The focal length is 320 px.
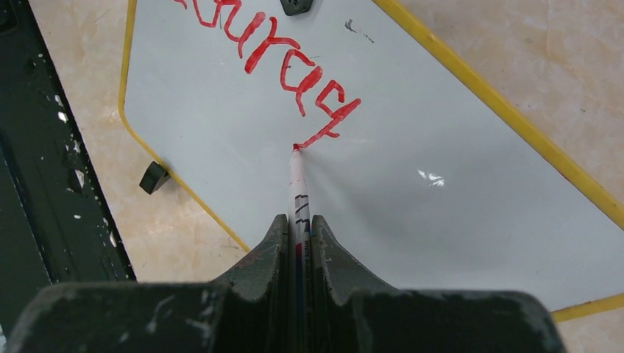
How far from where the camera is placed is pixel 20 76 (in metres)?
0.297

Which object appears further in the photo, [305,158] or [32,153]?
[32,153]

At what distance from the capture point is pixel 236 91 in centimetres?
19.2

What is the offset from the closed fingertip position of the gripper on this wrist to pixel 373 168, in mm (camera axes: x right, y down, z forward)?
(36, -26, 19)

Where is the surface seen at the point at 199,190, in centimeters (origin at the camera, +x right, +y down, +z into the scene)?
(-9.3, 0.9, 26.2)

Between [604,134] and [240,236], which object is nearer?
[240,236]

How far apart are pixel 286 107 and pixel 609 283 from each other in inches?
6.71

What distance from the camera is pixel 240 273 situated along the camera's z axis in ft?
0.260

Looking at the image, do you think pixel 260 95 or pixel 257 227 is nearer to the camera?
pixel 260 95

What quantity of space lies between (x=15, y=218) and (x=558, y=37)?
545 millimetres

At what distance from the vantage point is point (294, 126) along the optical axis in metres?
0.182

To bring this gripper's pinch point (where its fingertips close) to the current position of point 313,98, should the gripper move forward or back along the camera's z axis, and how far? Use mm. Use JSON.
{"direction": "forward", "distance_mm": 19}

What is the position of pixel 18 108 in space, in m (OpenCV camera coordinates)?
(-0.275, -0.066, 0.295)

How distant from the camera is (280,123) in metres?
0.186

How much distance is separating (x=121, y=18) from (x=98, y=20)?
0.072 feet

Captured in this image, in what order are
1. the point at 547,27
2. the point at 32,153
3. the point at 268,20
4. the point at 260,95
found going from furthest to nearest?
the point at 547,27 → the point at 32,153 → the point at 260,95 → the point at 268,20

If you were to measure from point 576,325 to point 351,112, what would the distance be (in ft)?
1.044

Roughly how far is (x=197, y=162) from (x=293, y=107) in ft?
0.353

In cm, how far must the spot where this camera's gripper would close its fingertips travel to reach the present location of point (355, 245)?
6.6

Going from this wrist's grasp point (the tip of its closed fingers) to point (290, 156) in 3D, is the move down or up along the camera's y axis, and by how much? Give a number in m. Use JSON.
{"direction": "up", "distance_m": 0.034}

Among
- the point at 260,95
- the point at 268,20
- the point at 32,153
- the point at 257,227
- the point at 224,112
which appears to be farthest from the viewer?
the point at 32,153

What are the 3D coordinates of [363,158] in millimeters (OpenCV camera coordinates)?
(27, -11, 169)

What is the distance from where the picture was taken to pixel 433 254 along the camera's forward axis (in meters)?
0.174

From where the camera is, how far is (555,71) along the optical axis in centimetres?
31.1

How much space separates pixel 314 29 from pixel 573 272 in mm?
161

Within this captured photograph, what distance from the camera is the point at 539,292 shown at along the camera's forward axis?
0.153m

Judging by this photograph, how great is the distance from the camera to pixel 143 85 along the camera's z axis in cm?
23.3
